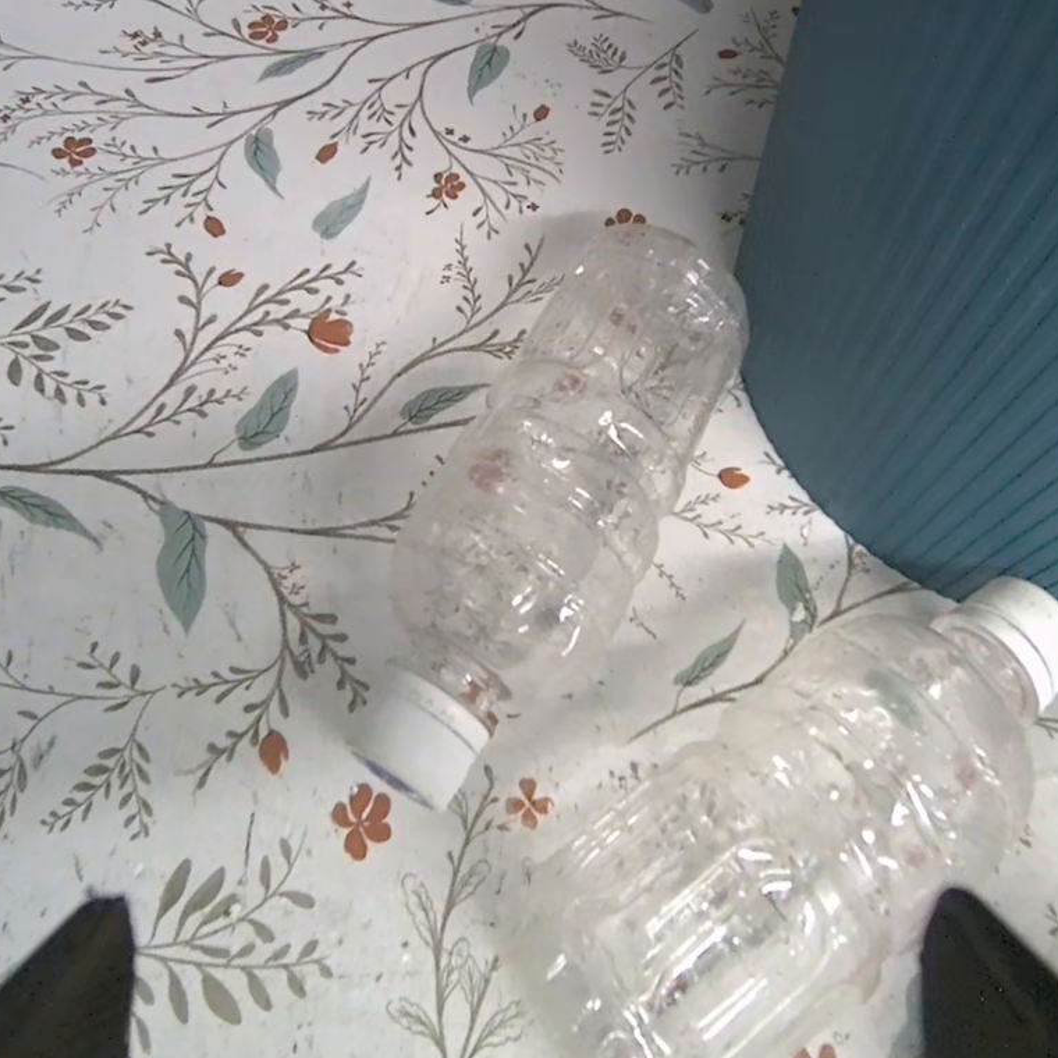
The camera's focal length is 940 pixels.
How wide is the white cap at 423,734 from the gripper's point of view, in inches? approximately 1.1 inches
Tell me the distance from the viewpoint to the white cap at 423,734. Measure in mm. approximately 223 millimeters
